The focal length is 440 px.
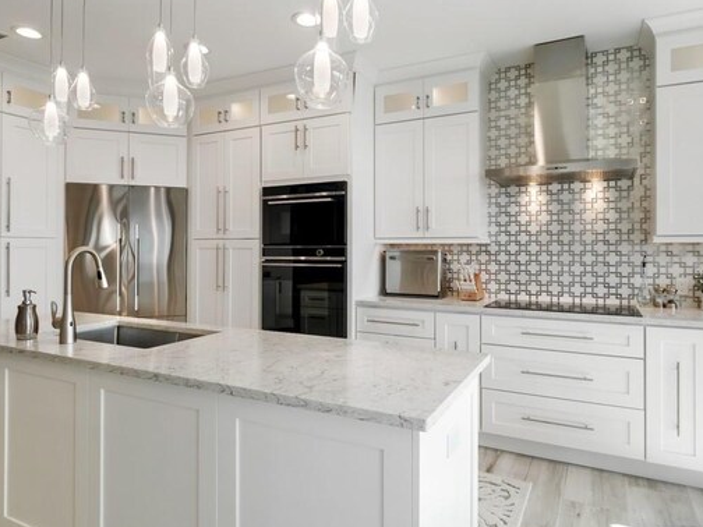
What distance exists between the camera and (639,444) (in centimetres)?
237

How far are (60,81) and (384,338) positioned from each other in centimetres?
230

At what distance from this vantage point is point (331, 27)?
142 cm

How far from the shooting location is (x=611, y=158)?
8.75ft

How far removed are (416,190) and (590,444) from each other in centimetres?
200

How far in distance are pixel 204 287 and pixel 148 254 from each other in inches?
21.3

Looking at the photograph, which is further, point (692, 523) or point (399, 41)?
point (399, 41)

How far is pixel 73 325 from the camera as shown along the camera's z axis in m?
1.79

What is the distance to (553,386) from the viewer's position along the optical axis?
259cm

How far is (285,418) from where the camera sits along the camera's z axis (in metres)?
1.23

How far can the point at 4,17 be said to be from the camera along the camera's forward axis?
2691mm

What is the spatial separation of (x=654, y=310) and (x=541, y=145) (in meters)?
1.27

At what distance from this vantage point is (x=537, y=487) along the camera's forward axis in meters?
2.38

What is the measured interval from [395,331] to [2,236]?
2.85 metres

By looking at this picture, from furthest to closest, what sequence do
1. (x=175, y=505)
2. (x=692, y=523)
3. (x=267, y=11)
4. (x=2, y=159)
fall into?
(x=2, y=159) > (x=267, y=11) > (x=692, y=523) > (x=175, y=505)

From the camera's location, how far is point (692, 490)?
2.27 m

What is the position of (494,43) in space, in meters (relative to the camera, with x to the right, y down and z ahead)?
(0.96, -1.48, 2.83)

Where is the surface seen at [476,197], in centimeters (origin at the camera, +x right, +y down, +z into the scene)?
(89, -47, 304)

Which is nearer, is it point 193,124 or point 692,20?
point 692,20

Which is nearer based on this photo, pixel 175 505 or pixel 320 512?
pixel 320 512

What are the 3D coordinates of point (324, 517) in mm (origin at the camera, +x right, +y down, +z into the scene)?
(-68, 670, 1184)

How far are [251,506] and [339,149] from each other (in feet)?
7.85

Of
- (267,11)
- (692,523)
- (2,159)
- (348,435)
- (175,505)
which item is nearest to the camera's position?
(348,435)
